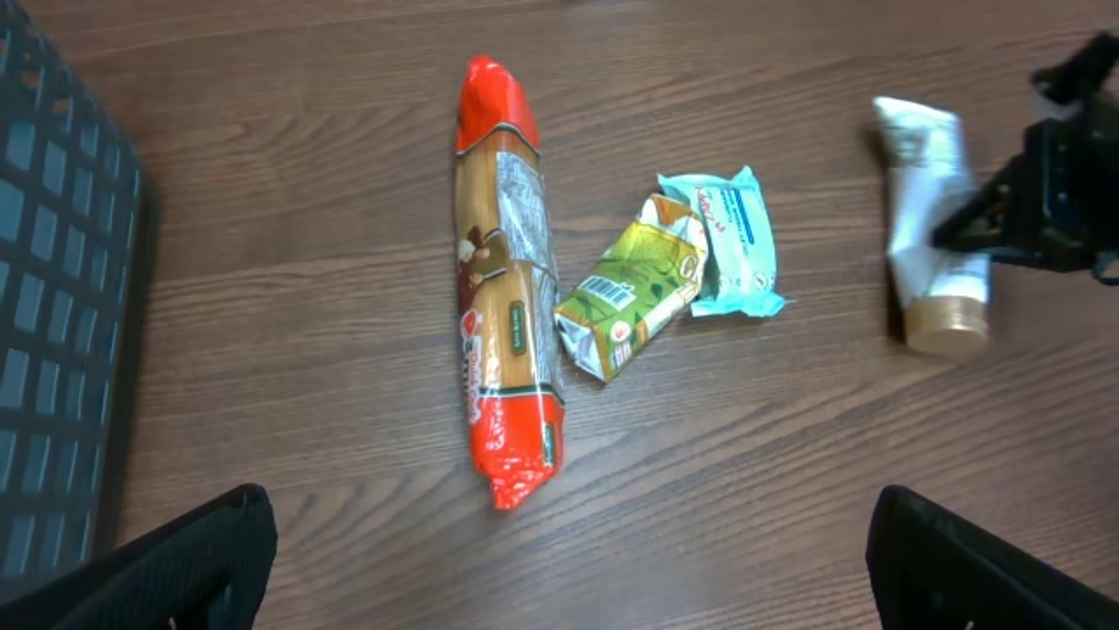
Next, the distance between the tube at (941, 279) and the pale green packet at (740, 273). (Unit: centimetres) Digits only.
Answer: 14.7
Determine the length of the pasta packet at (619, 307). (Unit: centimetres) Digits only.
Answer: 12.9
